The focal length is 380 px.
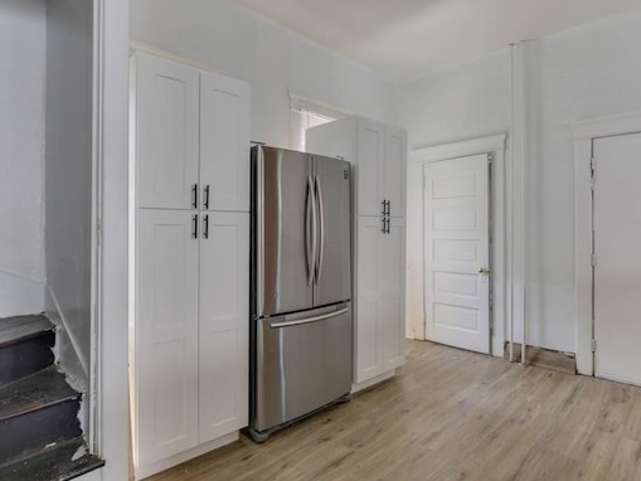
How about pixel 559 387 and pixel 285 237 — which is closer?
pixel 285 237

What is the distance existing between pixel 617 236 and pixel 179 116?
12.1 ft

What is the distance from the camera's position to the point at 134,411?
1.96 meters

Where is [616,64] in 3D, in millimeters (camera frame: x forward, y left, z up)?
(3458, -2610, 1555)

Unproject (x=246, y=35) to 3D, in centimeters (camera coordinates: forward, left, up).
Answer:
(313, 62, 170)

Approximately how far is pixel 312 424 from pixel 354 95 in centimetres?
332

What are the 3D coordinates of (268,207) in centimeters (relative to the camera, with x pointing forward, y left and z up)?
(245, 34, 22)

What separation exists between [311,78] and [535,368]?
11.7ft

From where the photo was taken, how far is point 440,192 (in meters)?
4.45

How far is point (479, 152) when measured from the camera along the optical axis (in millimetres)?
4161

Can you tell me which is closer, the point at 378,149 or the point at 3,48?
the point at 3,48

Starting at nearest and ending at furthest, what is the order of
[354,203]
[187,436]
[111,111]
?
[111,111], [187,436], [354,203]

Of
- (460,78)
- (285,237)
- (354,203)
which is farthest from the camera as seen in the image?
(460,78)

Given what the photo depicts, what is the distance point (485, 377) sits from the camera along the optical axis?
3557 mm

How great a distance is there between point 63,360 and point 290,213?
150cm

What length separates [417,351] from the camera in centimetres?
429

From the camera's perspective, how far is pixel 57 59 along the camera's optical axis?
1.63m

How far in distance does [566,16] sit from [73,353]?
4383mm

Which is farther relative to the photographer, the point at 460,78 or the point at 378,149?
the point at 460,78

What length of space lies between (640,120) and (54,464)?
14.7ft

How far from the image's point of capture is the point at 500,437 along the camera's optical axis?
252 cm

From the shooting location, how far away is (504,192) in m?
4.02

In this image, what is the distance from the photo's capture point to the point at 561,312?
12.4 ft
